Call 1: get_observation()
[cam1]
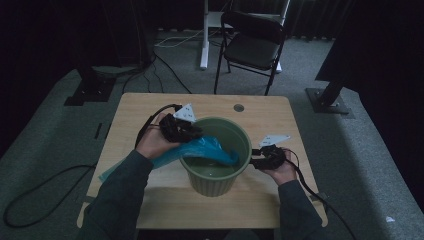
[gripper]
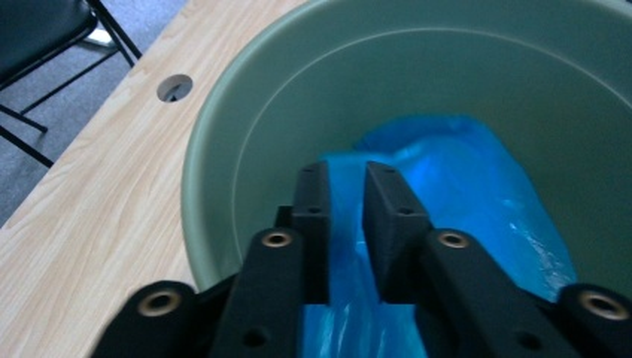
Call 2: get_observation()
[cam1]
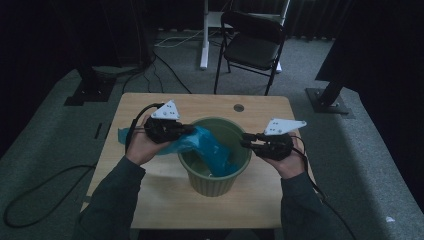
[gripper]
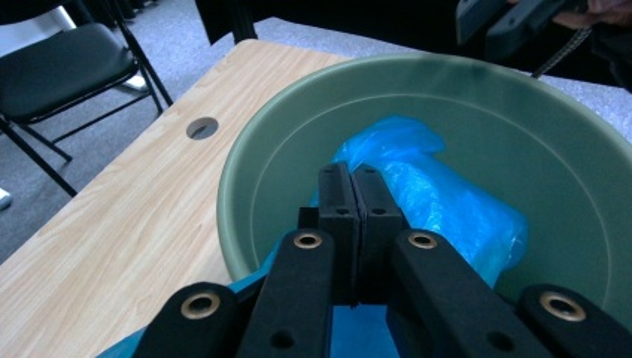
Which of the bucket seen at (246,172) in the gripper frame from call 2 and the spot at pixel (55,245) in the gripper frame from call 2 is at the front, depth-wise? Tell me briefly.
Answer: The bucket seen at (246,172) in the gripper frame from call 2 is nearer the lens.
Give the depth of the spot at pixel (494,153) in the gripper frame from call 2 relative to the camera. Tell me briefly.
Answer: It's about 23.9 centimeters away.
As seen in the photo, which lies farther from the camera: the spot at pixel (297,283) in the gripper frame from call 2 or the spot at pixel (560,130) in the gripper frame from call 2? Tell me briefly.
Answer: My answer is the spot at pixel (560,130) in the gripper frame from call 2.
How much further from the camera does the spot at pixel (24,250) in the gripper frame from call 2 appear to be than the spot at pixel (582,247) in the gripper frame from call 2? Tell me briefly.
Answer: Around 20.4 centimeters, I think.
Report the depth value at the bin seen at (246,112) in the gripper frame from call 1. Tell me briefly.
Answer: 16.3 centimeters.
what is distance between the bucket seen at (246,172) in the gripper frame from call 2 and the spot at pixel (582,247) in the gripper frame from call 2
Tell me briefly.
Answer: I'd say 19.8 centimeters.
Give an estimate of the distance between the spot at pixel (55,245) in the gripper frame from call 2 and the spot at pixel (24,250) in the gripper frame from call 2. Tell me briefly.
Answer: Somewhere around 3.7 centimeters.
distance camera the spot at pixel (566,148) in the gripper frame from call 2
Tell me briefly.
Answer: 19.8 centimeters.
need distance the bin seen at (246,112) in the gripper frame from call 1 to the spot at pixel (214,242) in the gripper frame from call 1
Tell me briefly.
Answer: ~7.2 centimeters
